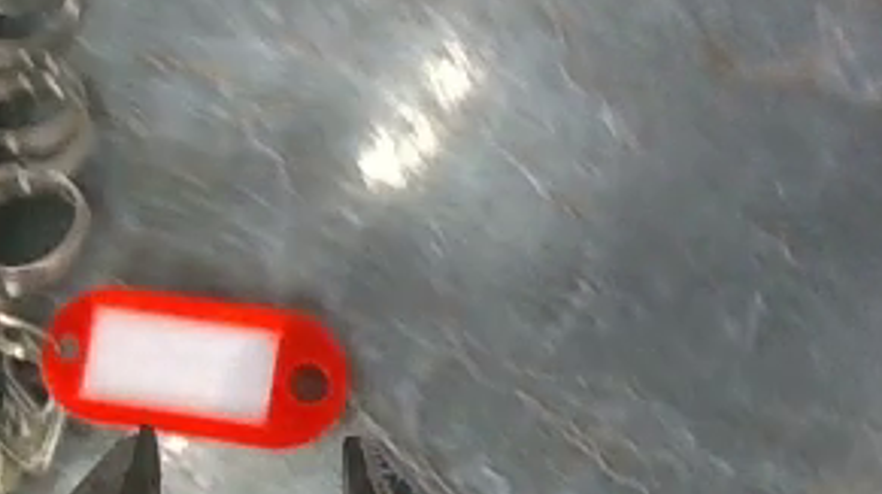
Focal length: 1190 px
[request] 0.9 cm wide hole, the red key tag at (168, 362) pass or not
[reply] No.
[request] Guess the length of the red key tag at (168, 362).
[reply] 4.9 cm.
